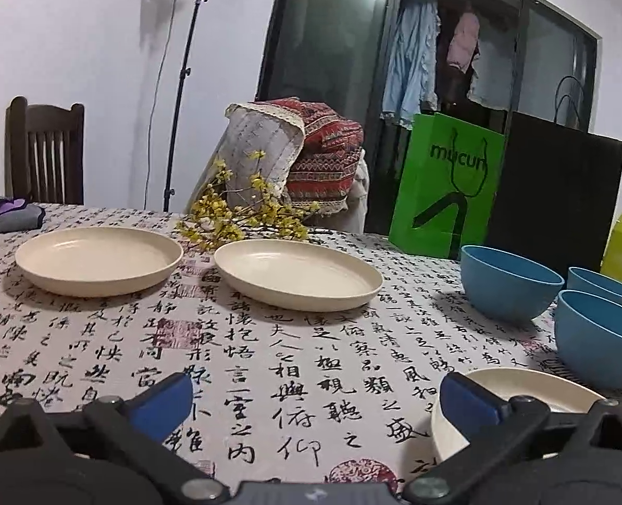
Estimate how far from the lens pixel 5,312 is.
11.1 inches

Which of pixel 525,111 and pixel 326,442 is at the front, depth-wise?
pixel 326,442

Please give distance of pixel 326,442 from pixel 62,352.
8.3 inches

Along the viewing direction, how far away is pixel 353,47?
82.5 inches

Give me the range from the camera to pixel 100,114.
52.9 inches

